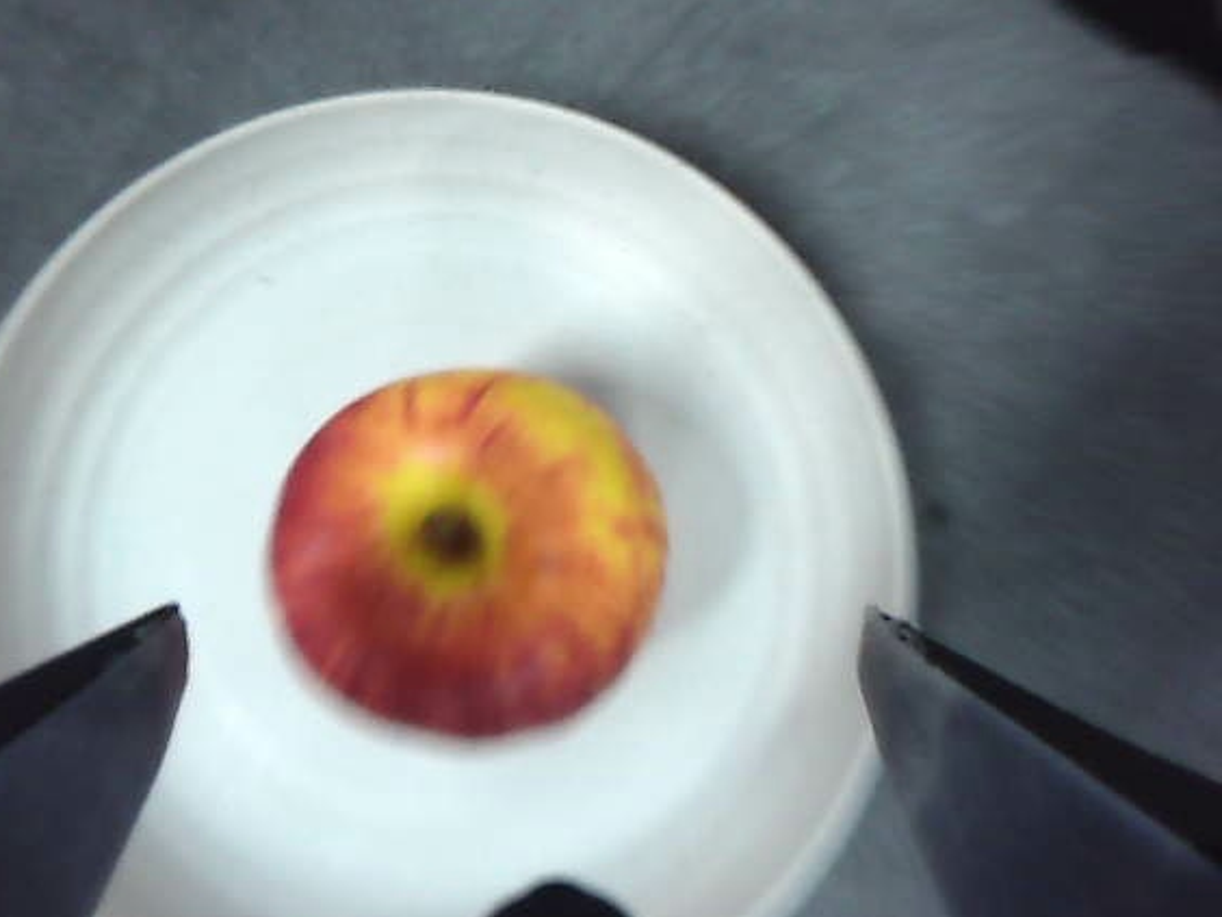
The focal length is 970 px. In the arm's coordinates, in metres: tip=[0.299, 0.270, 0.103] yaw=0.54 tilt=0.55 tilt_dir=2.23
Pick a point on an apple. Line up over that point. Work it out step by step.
Apple: at (466, 551)
Going straight down, the gripper lands at: (552, 630)
Error right in the image ≈ -0.013 m
Error up in the image ≈ 0.011 m
Image right, in the arm's axes = (cos(yaw), sin(yaw)) = (cos(0.54), sin(0.54)) = (0.858, 0.514)
Image up, in the arm's axes = (-sin(yaw), cos(yaw)) = (-0.514, 0.858)
Move = error right × image right + error up × image up = -0.013 × (0.858, 0.514) + 0.011 × (-0.514, 0.858) = (-0.017, 0.003) m
Target = tip + move = (0.299, 0.270) + (-0.017, 0.003) = (0.282, 0.273) m
Distance to move = √((-0.017)² + 0.003²) = 0.017 m
Lined up before the move (within 0.02 m)? 0.017 < 0.02, so yes
